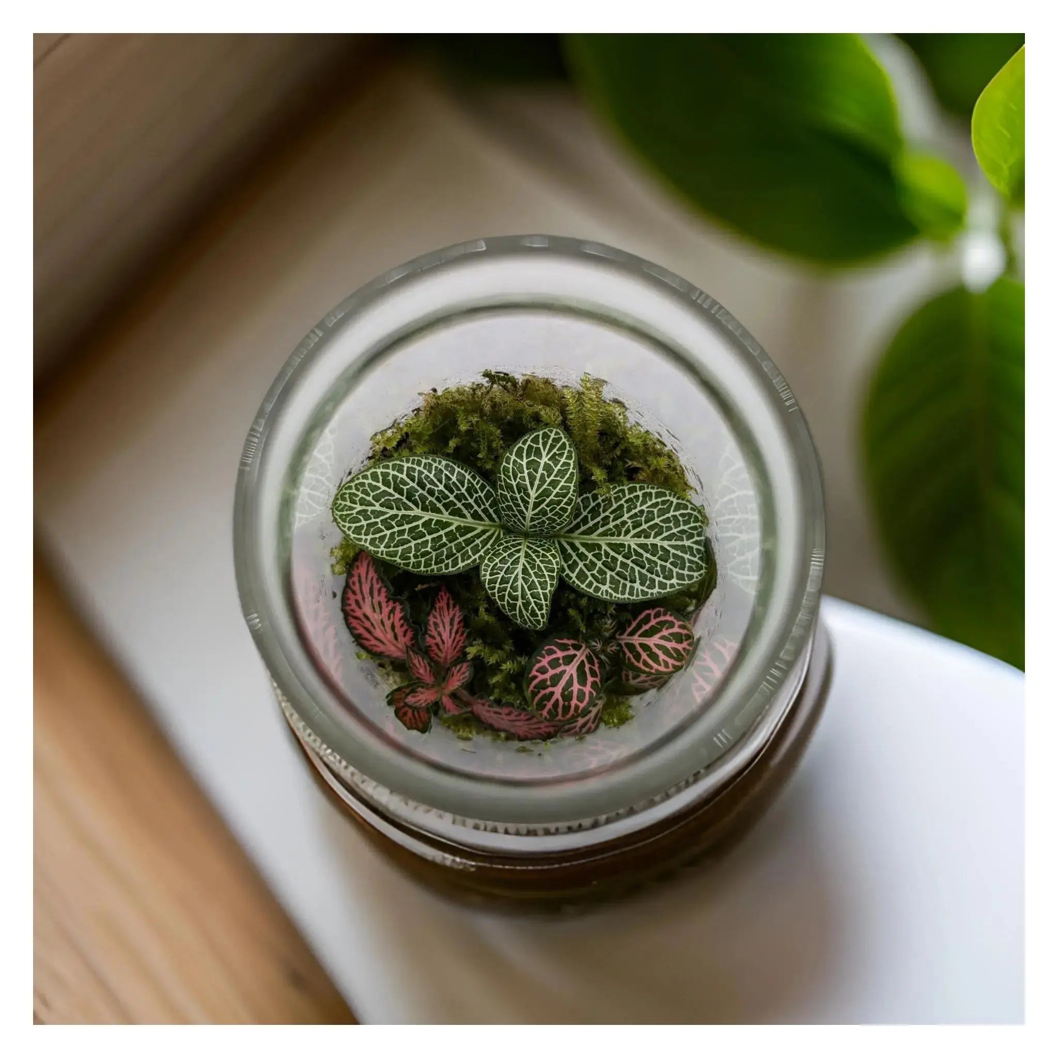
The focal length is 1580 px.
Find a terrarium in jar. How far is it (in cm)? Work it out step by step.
Position in the image: (537, 569)
Endpoints: (468, 247), (605, 892)
Size in pixels = √((605 - 468)² + (892 - 247)²) = 659 px
True size ≈ 10.4 cm
Distance from the camera = focal length × true size / size in pixels = 1580 × 10.4 / 659 = 24.9 cm
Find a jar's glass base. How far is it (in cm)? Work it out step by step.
Position in the image: (603, 858)
Endpoints: (413, 875), (798, 761)
Size in pixels = √((798 - 413)² + (875 - 761)²) = 402 px
True size ≈ 7.0 cm
Distance from the camera = focal length × true size / size in pixels = 1580 × 7.0 / 402 = 27.5 cm
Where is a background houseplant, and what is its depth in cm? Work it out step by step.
Position in the image: (841, 216)
Endpoints: (718, 38), (1023, 656)
Size in pixels = √((1023 - 718)² + (656 - 38)²) = 689 px
True size ≈ 14.5 cm
Distance from the camera = focal length × true size / size in pixels = 1580 × 14.5 / 689 = 33.3 cm
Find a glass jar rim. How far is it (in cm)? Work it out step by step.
Position in the image: (483, 789)
Endpoints: (272, 675), (797, 404)
Size in pixels = √((797 - 272)² + (675 - 404)²) = 591 px
True size ≈ 9.1 cm
Distance from the camera = focal length × true size / size in pixels = 1580 × 9.1 / 591 = 24.3 cm
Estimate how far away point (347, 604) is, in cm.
24.8
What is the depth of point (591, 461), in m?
0.26
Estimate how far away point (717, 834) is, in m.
0.28
